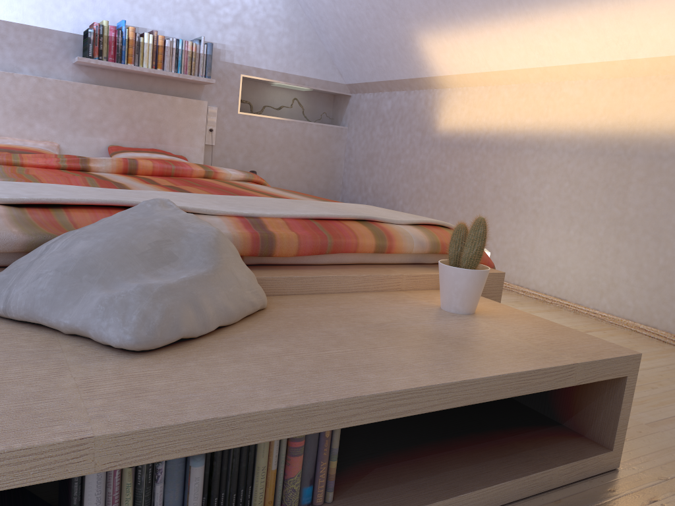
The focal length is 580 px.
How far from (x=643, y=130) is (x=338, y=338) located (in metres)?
2.31

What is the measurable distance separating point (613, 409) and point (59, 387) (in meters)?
1.25

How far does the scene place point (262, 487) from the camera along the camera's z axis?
101cm

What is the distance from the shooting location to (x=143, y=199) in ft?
5.58

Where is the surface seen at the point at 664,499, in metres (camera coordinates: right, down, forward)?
(0.75, 0.57, 1.35)

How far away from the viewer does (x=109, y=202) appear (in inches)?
61.1

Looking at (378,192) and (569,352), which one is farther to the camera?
(378,192)

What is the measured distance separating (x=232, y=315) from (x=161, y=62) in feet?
10.7

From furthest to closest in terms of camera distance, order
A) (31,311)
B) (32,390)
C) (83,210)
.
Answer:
1. (83,210)
2. (31,311)
3. (32,390)

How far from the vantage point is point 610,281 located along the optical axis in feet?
9.85

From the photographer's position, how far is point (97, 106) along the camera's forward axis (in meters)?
3.95

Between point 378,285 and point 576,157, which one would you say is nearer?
point 378,285

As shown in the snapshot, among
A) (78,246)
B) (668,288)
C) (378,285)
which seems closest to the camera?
(78,246)

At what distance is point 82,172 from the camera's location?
2871mm

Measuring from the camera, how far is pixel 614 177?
2.99 metres

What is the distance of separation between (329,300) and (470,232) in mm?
430

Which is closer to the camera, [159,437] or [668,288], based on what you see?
[159,437]

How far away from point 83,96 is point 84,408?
3.56 m

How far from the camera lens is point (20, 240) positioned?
4.33 ft

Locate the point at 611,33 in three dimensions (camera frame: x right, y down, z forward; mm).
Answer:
(1321, -1060, 2819)

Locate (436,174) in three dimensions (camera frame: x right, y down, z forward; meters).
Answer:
(0.70, -0.56, 4.14)

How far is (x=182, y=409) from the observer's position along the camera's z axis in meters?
0.87

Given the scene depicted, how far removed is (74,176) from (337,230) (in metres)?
1.14
